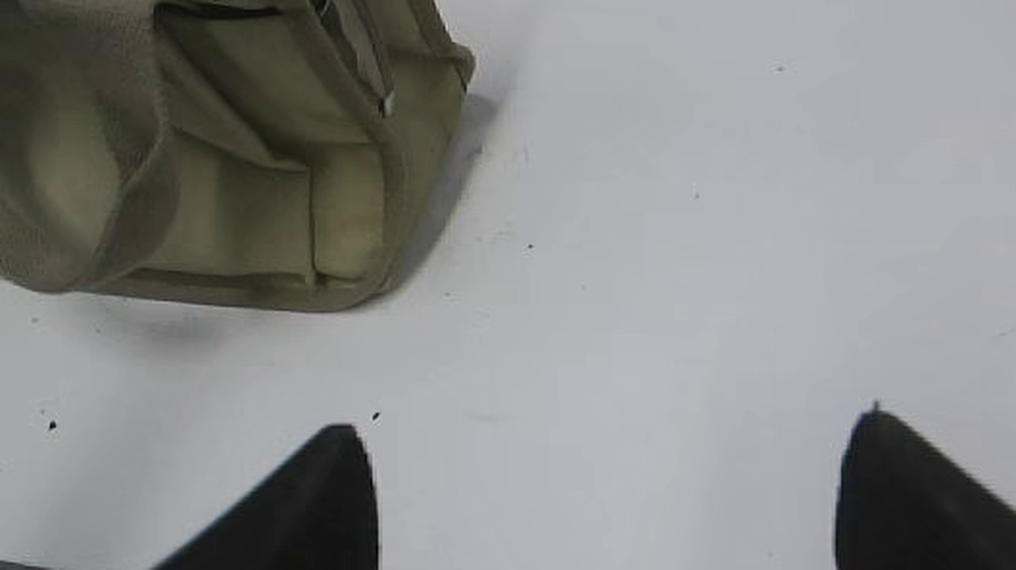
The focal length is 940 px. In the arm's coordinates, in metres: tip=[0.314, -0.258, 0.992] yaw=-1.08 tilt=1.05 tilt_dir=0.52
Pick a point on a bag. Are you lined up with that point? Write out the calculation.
Bag: at (208, 89)
Where the gripper would land if lowered straight down: below the picture
Offset right in the picture ~ -0.157 m
Offset up in the picture ~ 0.237 m
Picture right, in the arm's axes = (cos(yaw), sin(yaw)) = (cos(-1.08), sin(-1.08)) = (0.471, -0.882)
Picture up, in the arm's axes = (-sin(yaw), cos(yaw)) = (0.882, 0.471)
Move = offset right * picture right + offset up * picture up = -0.157 * (0.471, -0.882) + 0.237 * (0.882, 0.471) = (0.135, 0.250) m
New position = tip + move = (0.314, -0.258) + (0.135, 0.250) = (0.449, -0.008) m
Length of the move = sqrt(0.135**2 + 0.250**2) = 0.284 m
Lined up (within 0.02 m)? 0.284 >= 0.02, so no
